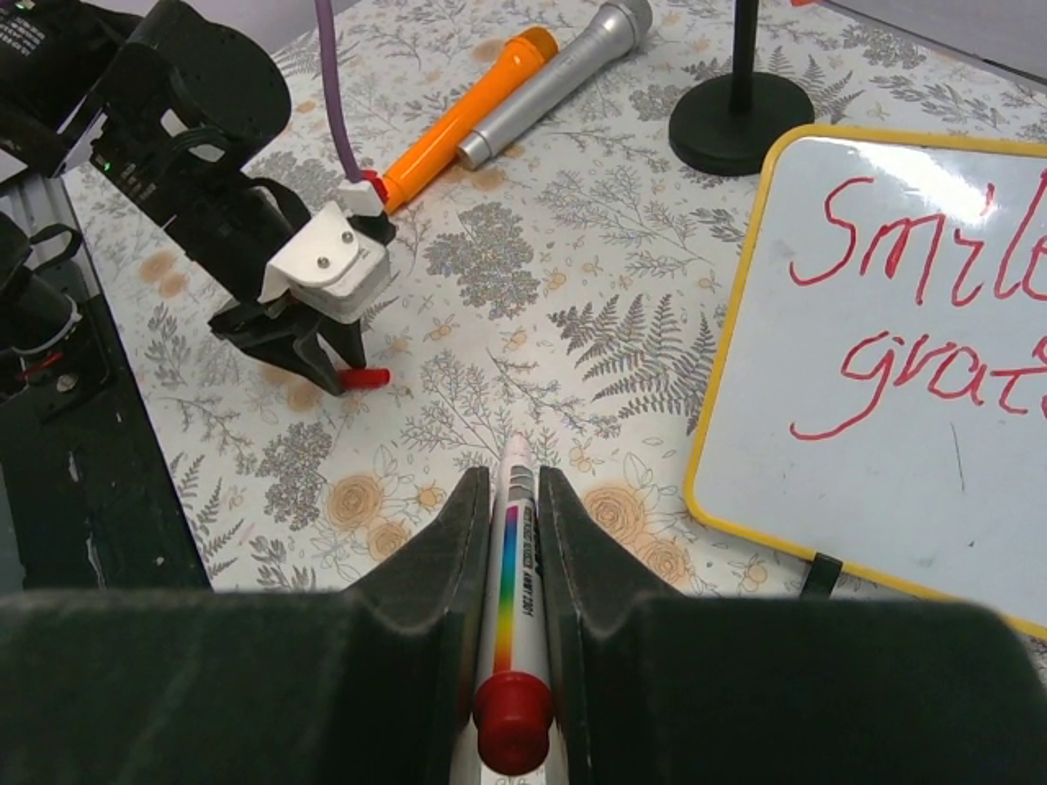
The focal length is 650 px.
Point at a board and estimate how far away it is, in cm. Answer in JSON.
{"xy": [874, 421], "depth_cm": 31.2}
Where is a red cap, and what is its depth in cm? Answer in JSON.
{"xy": [514, 702], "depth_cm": 8.0}
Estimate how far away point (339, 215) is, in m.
0.330
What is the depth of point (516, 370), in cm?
46.1
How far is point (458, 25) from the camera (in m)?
0.719
